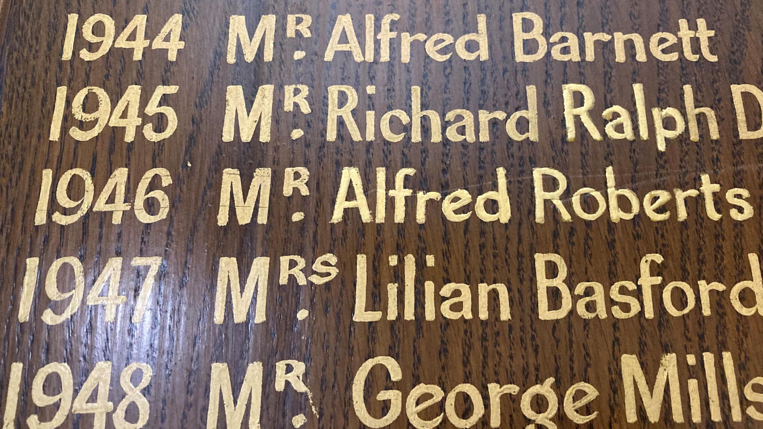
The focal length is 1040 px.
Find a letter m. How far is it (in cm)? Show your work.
Location: (655, 392)
Endpoints: (623, 355), (681, 422)
Apparent span = √((681 − 623)² + (422 − 355)²) = 89 px
Physical span ≈ 2.9 cm
Distance = focal length × physical span ÷ apparent span = 1040 × 2.9 ÷ 89 = 33.9 cm
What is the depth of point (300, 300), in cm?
34.7
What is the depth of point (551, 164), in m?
0.362
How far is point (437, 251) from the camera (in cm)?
35.2
